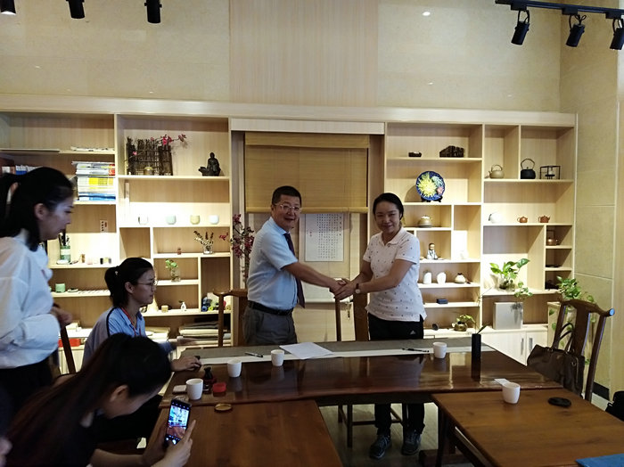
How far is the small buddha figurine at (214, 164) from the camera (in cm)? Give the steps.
Endpoints: (210, 152), (219, 176)
Real span ≈ 21.0 cm
Apparent span = √((219 - 210)² + (176 - 152)²) = 26 px
Focal length ≈ 470 px
Depth = focal length · real span / apparent span = 470 · 21.0 / 26 = 379.6 cm
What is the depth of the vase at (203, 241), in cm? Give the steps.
Endpoints: (206, 231), (205, 254)
Real span ≈ 18.8 cm
Apparent span = √((206 - 205)² + (254 - 231)²) = 23 px
Depth = focal length · real span / apparent span = 470 · 18.8 / 23 = 384.2 cm
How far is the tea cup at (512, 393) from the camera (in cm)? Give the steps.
Endpoints: (510, 381), (510, 404)
Real span ≈ 9.9 cm
Apparent span = 404 - 381 = 23 px
Depth = focal length · real span / apparent span = 470 · 9.9 / 23 = 202.3 cm
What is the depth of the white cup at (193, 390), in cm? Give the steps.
Endpoints: (195, 378), (195, 400)
Real span ≈ 10.0 cm
Apparent span = 400 - 378 = 22 px
Depth = focal length · real span / apparent span = 470 · 10.0 / 22 = 213.6 cm
